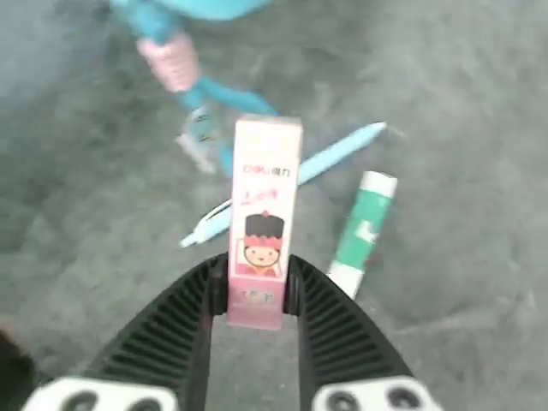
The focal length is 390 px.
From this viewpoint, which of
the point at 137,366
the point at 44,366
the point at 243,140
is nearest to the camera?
the point at 137,366

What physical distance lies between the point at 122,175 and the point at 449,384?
0.253 meters

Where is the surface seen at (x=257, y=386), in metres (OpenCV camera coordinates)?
(-0.016, 0.115, 0.247)

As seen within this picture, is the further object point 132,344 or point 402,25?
point 402,25

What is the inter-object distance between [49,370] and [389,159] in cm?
24.6

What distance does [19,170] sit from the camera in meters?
0.224

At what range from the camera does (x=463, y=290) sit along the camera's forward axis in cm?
26.0

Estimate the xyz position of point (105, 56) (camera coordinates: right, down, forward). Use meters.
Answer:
(-0.103, -0.088, 0.226)

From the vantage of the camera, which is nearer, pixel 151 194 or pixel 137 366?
pixel 137 366

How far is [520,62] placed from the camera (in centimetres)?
25.8

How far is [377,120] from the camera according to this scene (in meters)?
0.248

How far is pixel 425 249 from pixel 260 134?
19.0 centimetres

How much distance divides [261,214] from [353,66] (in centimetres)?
16.9

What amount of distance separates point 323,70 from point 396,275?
5.51 inches

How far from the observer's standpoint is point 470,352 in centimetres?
26.4

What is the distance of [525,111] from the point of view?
0.260m

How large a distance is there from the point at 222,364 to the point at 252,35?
0.672ft

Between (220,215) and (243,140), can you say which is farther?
(220,215)

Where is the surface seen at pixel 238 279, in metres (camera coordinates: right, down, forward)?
(-0.014, 0.023, 0.120)

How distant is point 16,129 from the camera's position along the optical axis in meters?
0.223

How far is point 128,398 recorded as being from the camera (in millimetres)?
72

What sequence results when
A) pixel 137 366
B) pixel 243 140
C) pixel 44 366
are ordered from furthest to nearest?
pixel 44 366 → pixel 243 140 → pixel 137 366

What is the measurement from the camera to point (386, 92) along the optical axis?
24.8 centimetres
